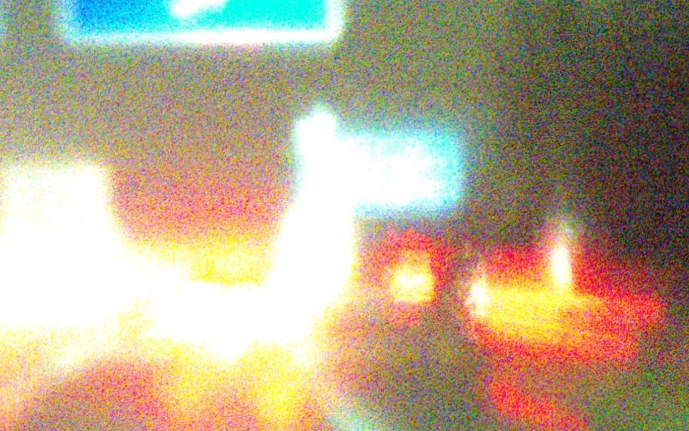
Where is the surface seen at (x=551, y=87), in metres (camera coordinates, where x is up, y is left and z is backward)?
(2.17, -3.54, -46.43)

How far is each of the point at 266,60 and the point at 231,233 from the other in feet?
9.85

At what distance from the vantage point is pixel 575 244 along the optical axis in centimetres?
4662

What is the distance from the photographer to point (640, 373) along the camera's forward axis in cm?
2976

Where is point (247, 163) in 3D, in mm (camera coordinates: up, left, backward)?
(884, 1654, -46223)

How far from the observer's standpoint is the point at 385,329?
46.3 meters

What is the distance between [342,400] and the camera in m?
46.2

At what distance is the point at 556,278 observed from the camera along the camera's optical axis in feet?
152

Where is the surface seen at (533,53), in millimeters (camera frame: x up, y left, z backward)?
(2740, -3216, -46243)

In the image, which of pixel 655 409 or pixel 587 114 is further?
pixel 587 114

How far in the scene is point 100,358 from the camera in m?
46.1

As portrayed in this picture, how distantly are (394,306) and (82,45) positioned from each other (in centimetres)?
693

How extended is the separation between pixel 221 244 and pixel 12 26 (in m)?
5.16

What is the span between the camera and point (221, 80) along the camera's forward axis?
46.1 metres

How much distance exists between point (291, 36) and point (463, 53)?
296 cm

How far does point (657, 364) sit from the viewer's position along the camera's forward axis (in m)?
29.8

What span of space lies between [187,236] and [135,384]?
2.69m

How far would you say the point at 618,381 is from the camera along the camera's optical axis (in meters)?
30.2

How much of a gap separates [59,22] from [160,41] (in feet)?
5.77

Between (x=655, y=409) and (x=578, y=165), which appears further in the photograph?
(x=578, y=165)
